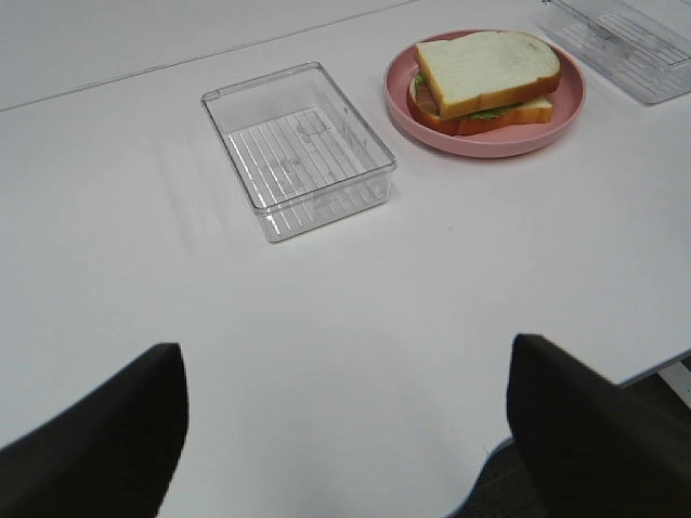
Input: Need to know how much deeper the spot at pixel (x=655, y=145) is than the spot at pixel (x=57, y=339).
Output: 11.0 centimeters
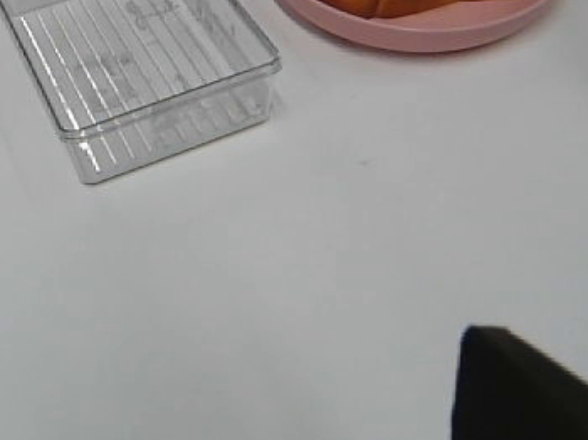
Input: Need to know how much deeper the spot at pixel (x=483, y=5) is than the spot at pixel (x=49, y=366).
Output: 17.2 centimeters
